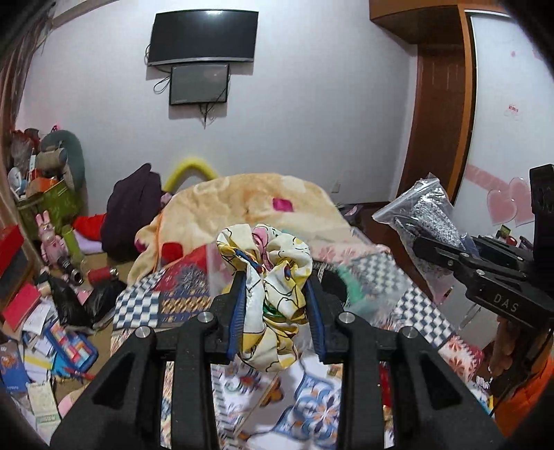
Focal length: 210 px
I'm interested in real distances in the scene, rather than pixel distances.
Prompt: distance from the point at (290, 54) to the point at (345, 181)?
Response: Straight line: 128.0 cm.

Prompt: How far does the camera sit from the point at (244, 202)?
Response: Looks like 80.3 cm.

Prompt: Locate a yellow floral scrunchie with one point.
Response: (268, 277)

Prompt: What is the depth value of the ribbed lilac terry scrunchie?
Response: I can't find the ribbed lilac terry scrunchie in this picture.

